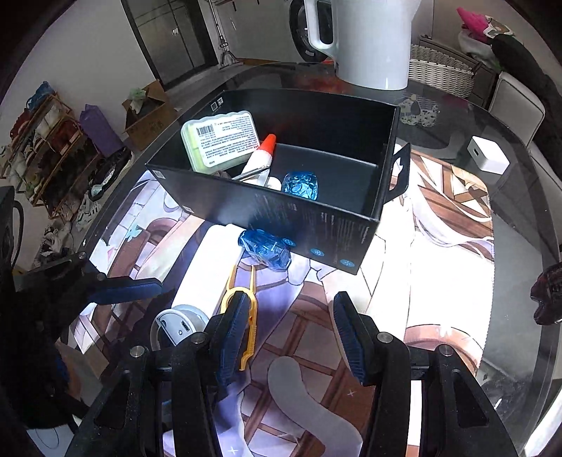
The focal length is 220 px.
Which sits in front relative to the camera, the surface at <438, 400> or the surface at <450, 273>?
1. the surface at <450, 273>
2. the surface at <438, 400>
2.
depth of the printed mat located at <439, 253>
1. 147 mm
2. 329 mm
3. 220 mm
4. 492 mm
1.
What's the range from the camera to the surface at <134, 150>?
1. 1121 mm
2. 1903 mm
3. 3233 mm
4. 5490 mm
1.
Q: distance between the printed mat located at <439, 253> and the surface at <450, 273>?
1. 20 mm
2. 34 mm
1.
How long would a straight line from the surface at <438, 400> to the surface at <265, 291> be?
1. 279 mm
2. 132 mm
2.
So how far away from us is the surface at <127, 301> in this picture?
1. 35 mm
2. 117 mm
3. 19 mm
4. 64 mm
2.
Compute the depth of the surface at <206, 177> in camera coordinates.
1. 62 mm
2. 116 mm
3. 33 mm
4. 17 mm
2.
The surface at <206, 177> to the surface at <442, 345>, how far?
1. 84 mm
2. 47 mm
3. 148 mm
3.
